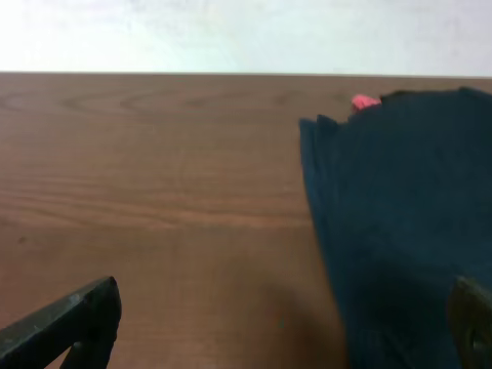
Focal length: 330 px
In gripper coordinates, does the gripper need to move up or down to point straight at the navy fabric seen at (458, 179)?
Down
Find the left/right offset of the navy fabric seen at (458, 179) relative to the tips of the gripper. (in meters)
Right by 0.188 meters
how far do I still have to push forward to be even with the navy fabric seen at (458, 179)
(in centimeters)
Around 25.2 centimeters
